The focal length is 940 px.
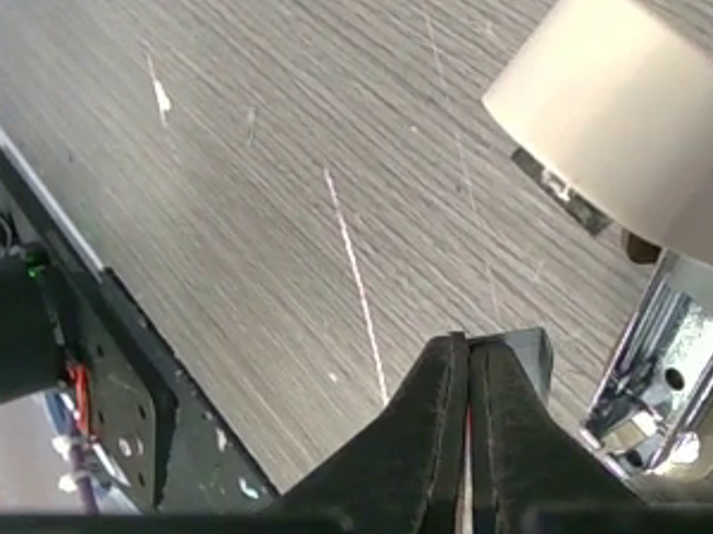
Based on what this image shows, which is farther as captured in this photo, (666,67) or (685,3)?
(685,3)

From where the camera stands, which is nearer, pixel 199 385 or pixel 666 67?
pixel 666 67

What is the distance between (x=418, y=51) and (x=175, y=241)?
0.162 metres

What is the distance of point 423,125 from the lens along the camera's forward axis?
204 millimetres

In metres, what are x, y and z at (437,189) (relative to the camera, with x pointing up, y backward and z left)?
(0.017, -0.206, -0.018)

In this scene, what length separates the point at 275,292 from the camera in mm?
284

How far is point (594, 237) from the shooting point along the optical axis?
0.558 ft

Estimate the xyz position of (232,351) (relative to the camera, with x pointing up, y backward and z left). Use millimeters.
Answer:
(-28, -321, 40)

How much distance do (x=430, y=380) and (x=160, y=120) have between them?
22.0 centimetres

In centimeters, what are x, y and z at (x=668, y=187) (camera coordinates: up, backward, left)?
(0.7, -7.8, -2.7)

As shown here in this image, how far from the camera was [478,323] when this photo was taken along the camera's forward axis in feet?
0.676

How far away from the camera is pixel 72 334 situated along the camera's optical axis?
42.2cm

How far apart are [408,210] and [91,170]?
21.1 cm

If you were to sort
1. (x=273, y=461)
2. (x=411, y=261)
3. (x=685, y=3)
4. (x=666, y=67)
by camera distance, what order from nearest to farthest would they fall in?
(x=666, y=67), (x=685, y=3), (x=411, y=261), (x=273, y=461)

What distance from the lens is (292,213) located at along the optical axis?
0.264 metres

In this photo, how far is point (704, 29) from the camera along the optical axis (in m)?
0.139

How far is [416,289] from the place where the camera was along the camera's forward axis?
22.2 cm

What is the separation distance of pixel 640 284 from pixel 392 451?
0.271ft

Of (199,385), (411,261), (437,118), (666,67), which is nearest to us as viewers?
(666,67)

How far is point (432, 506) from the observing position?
8.4 cm

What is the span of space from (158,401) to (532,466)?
297mm

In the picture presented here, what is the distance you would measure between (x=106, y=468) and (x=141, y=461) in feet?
0.172

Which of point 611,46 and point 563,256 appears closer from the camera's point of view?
point 611,46
